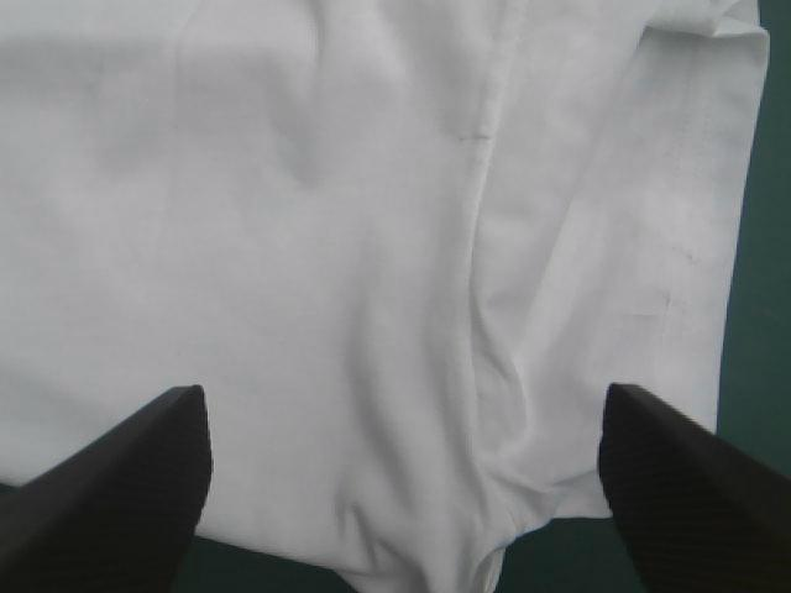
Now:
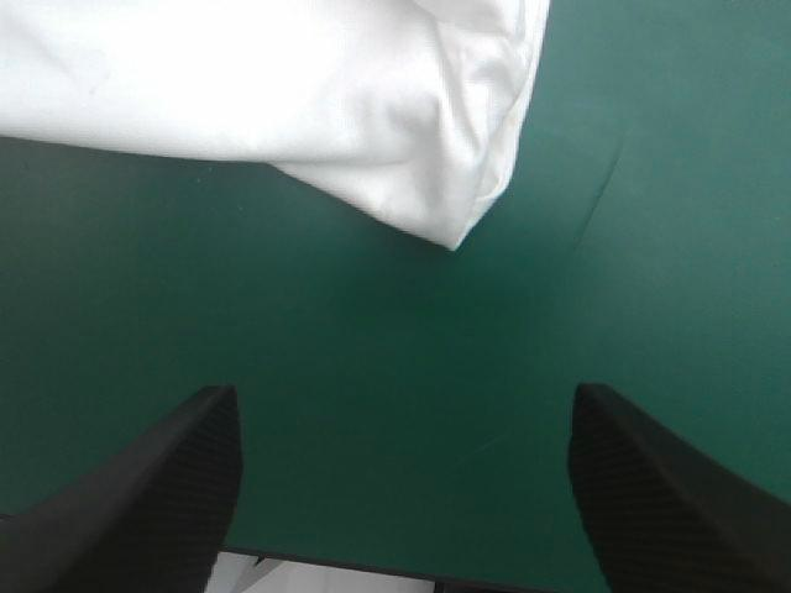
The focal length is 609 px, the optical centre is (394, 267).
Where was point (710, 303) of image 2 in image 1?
out of view
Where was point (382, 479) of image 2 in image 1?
out of view
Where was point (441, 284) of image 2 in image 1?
out of view
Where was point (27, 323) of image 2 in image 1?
out of view
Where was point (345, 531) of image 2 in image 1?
out of view
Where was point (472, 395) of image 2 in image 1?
out of view
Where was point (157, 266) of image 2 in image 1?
out of view
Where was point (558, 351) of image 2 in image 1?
out of view
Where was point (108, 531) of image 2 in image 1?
on the gripper
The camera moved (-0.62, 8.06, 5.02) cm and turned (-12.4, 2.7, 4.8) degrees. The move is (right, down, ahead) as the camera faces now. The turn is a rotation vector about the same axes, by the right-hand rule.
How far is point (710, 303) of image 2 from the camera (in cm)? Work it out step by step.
Match in image 1: out of view, so can't triangulate
Depth by eye ~ 18.3 cm
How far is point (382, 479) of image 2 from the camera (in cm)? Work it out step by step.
Match in image 1: out of view, so can't triangulate
Depth by eye ~ 20.5 cm
